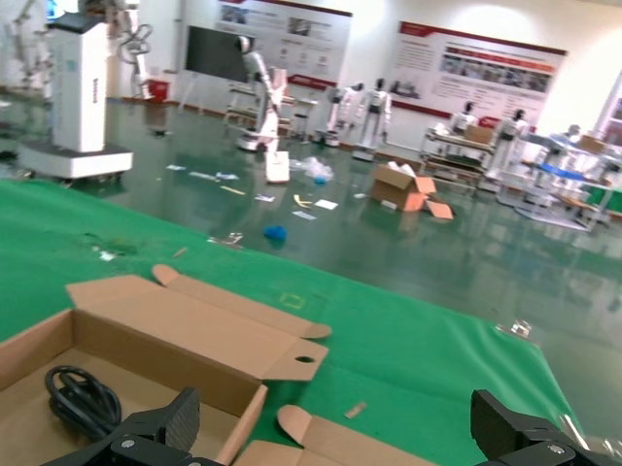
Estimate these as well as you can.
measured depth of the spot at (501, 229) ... 179 inches
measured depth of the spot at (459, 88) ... 235 inches
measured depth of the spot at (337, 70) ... 247 inches
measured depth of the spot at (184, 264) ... 27 inches
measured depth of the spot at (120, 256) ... 26 inches
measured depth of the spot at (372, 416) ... 17 inches
